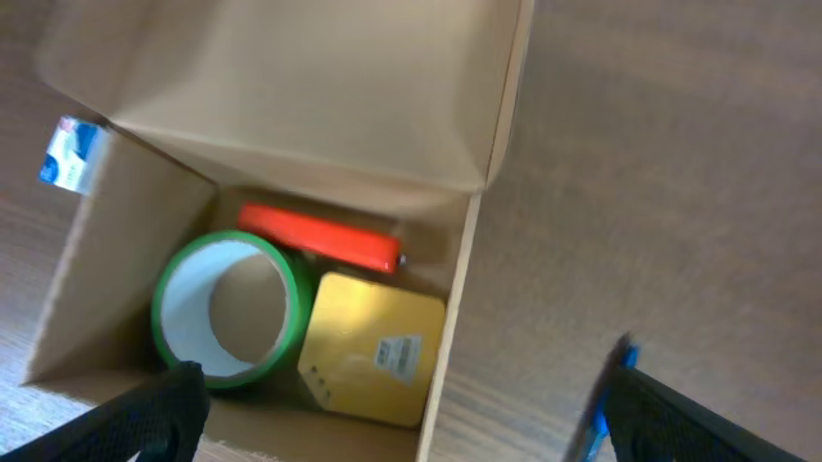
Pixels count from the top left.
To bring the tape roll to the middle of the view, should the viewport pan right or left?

Left

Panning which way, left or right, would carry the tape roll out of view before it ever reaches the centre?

Right

